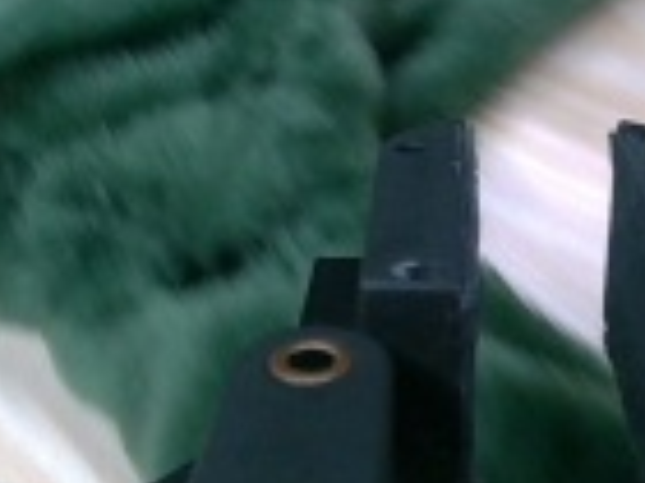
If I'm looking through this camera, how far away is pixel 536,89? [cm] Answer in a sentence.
I'd estimate 19.5 cm.

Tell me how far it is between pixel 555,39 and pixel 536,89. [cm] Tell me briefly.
Best guess: 1.4 cm.

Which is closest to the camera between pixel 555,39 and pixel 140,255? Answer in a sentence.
Pixel 140,255 is closer.

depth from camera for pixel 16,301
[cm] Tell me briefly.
Estimated at 17.0 cm.

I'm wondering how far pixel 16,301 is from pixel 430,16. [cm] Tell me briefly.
Roughly 8.8 cm.

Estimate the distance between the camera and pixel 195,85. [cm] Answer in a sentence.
The camera is 16.6 cm from pixel 195,85.

